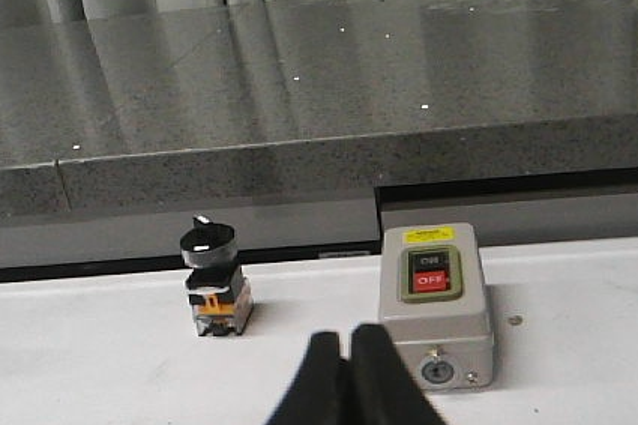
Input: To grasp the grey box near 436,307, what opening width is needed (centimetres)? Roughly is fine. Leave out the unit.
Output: 6
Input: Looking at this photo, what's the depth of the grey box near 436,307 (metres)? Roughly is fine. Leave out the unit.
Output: 0.38
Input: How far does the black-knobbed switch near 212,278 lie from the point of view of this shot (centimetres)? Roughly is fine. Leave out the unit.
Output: 45
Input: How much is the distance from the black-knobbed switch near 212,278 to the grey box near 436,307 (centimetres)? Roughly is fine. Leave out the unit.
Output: 15
